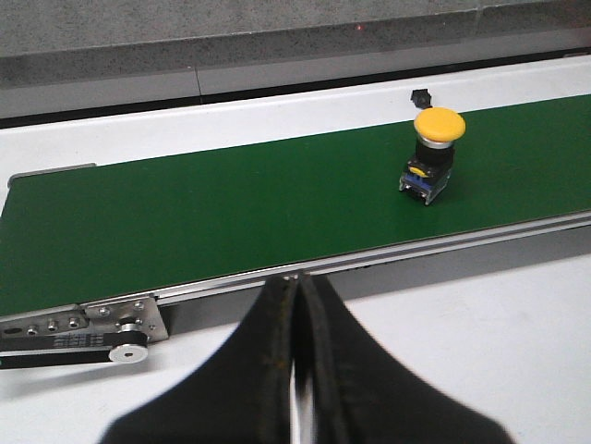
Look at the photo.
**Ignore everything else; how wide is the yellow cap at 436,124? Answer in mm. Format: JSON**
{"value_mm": 36}

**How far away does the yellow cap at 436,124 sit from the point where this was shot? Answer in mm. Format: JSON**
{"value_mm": 342}

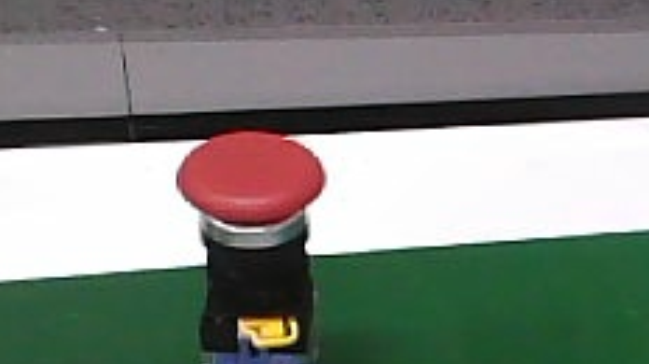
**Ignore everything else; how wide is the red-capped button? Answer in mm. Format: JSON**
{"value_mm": 36}

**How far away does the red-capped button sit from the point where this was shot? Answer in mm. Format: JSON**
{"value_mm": 348}

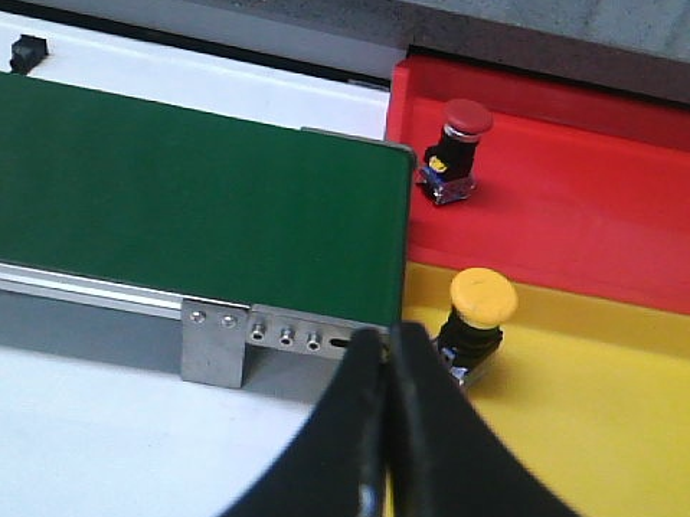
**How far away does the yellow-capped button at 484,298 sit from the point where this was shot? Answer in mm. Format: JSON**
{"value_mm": 380}

